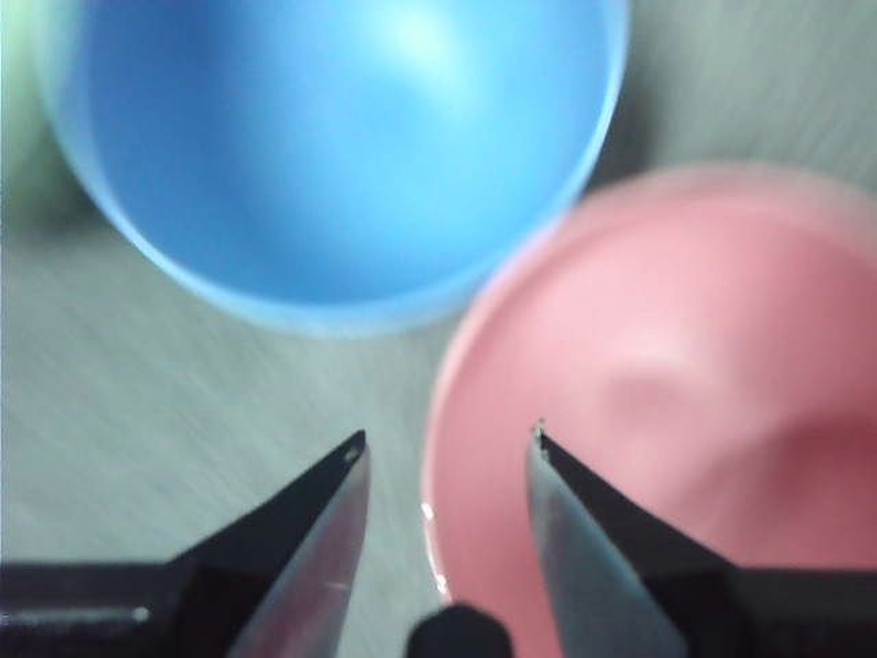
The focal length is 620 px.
Relative to my fingertips, how far to the side is the blue bowl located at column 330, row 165, in centimeters?
=> left: 4.3 cm
Along the approach direction, how far is the blue bowl past the fingertips, in centimeters?
=> 11.7 cm
Gripper-frame vertical error to the blue bowl, in centimeters?
=> up: 4.6 cm
